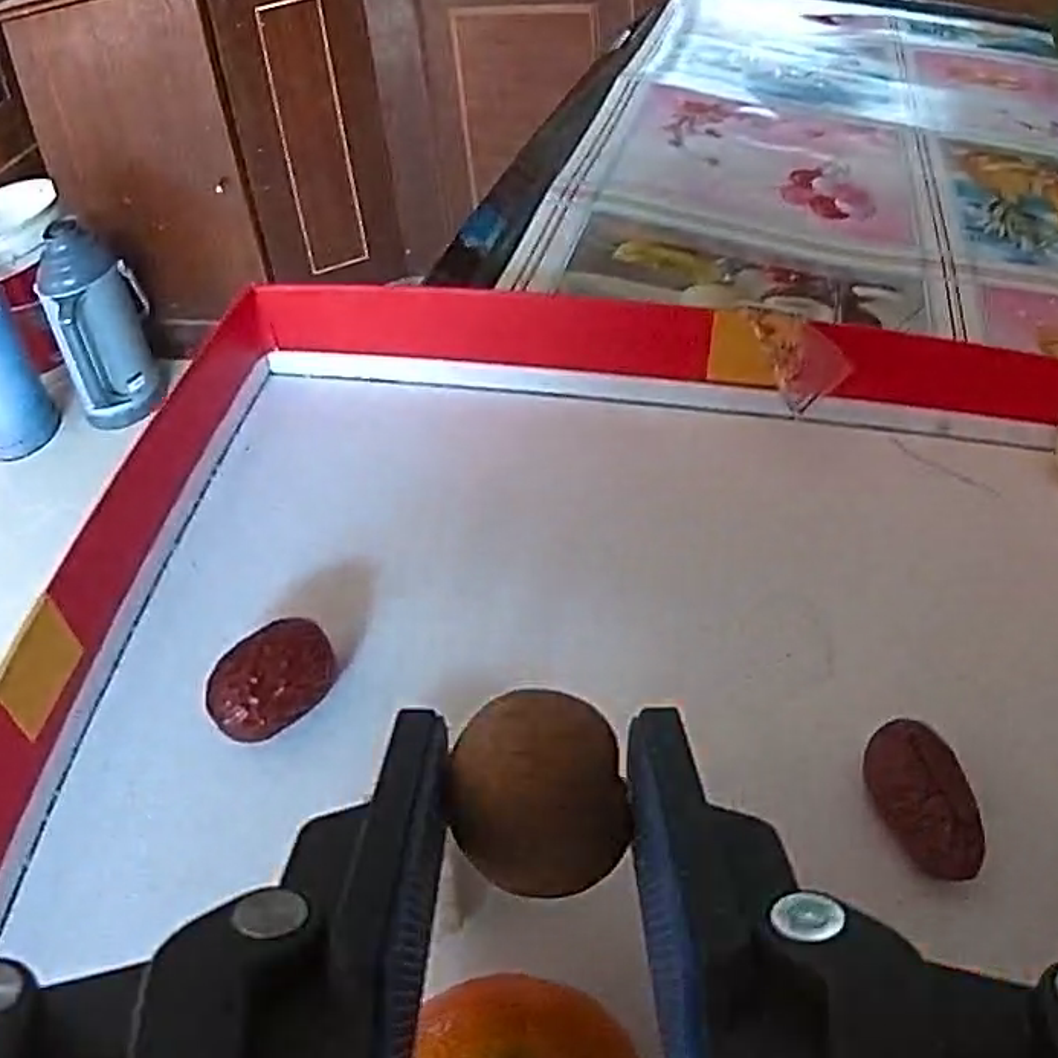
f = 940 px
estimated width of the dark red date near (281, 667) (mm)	18
